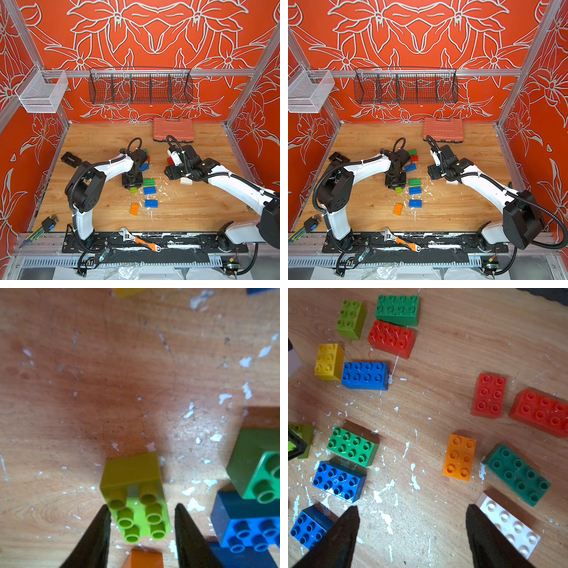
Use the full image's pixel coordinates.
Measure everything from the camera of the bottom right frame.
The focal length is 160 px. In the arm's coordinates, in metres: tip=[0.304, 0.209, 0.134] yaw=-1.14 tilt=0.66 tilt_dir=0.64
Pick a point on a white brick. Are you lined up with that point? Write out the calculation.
White brick: at (509, 522)
Going straight down, the gripper lands at: (428, 482)
Offset right in the image ≈ 0.090 m
Offset up in the image ≈ -0.035 m
Image right, in the arm's axes = (cos(yaw), sin(yaw)) = (cos(-1.14), sin(-1.14)) = (0.418, -0.909)
Image up, in the arm's axes = (-sin(yaw), cos(yaw)) = (0.909, 0.418)
Move = offset right × image right + offset up × image up = 0.090 × (0.418, -0.909) + (-0.035) × (0.909, 0.418) = (0.006, -0.096) m
Goal = tip + move = (0.304, 0.209) + (0.006, -0.096) = (0.310, 0.113) m
Distance to move = √(0.006² + (-0.096)²) = 0.096 m
Lined up (within 0.02 m)? 0.096 ≥ 0.02, so no
